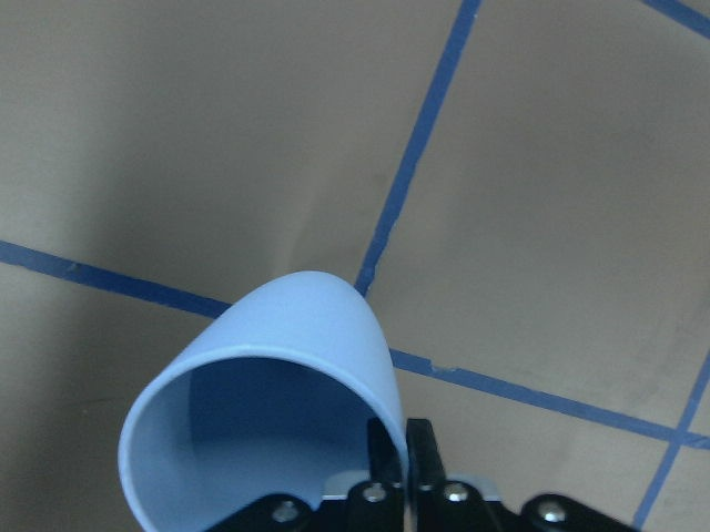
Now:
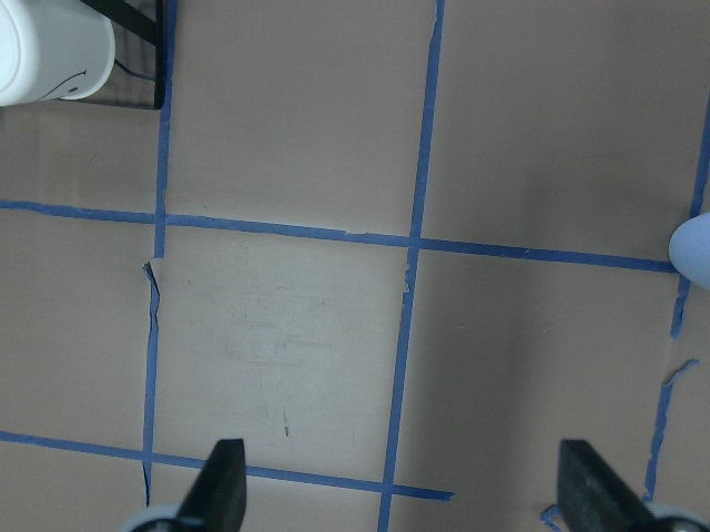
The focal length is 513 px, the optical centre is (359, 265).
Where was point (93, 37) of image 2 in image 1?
out of view
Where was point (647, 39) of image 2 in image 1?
out of view
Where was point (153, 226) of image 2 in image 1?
out of view
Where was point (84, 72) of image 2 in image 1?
out of view
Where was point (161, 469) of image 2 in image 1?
out of view
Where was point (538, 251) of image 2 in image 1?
[61, 256]
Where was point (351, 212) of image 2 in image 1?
out of view
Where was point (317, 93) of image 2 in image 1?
out of view
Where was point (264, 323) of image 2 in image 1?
out of view
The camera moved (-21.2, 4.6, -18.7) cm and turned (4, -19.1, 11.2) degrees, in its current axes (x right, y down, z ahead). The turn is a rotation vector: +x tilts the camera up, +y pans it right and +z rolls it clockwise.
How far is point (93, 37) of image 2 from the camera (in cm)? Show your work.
In image 1: out of view, so can't triangulate
Depth by eye ≈ 38.1 cm
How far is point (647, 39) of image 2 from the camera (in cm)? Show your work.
In image 1: out of view, so can't triangulate
Depth by eye ≈ 43.5 cm
